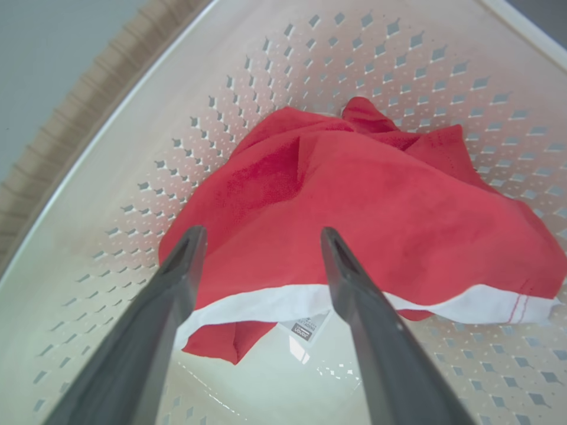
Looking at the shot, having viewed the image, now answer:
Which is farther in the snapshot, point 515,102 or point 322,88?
point 322,88

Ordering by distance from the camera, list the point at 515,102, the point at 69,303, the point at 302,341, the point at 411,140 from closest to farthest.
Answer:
the point at 69,303, the point at 515,102, the point at 411,140, the point at 302,341

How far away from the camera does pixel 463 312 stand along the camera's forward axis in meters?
0.157

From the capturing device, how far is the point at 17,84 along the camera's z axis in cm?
21.6

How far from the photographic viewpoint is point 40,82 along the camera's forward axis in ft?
0.718

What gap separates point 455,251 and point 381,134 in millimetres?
84

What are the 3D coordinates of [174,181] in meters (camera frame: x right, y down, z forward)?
(-0.065, -0.018, 0.167)

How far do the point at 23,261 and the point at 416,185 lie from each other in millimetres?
162

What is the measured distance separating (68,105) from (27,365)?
11.2cm

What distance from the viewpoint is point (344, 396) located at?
23.8 centimetres

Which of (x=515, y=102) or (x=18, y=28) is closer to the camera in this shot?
(x=515, y=102)

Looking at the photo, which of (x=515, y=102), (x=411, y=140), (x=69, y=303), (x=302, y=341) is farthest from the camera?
(x=302, y=341)

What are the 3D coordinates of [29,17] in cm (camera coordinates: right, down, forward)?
(-21.1, -16.5, 21.9)

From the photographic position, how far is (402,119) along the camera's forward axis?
0.197 meters

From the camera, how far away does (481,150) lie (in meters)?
0.182

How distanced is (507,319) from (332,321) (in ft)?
0.401

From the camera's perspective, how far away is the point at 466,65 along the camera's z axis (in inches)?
5.77

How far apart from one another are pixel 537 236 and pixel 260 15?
0.172 m

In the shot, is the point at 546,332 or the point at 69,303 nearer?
the point at 69,303

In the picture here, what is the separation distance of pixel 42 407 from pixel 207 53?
18.1 centimetres

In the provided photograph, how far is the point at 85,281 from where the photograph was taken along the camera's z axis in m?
0.130

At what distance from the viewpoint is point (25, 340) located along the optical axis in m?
0.104

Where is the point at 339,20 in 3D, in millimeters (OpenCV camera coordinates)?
(28, -96, 148)
